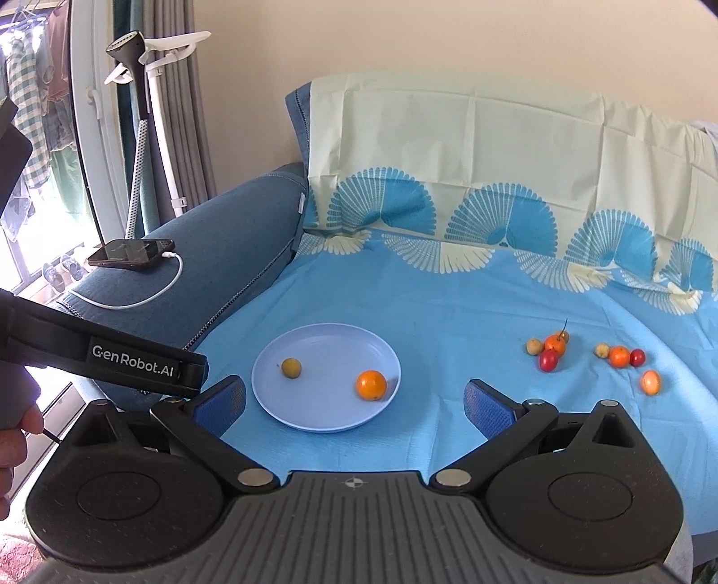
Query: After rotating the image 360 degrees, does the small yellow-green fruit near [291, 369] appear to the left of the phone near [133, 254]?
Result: No
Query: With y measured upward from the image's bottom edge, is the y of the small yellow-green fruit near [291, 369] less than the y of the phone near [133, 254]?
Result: Yes
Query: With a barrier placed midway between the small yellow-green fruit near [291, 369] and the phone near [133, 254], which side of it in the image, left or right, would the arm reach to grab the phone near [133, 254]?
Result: Left
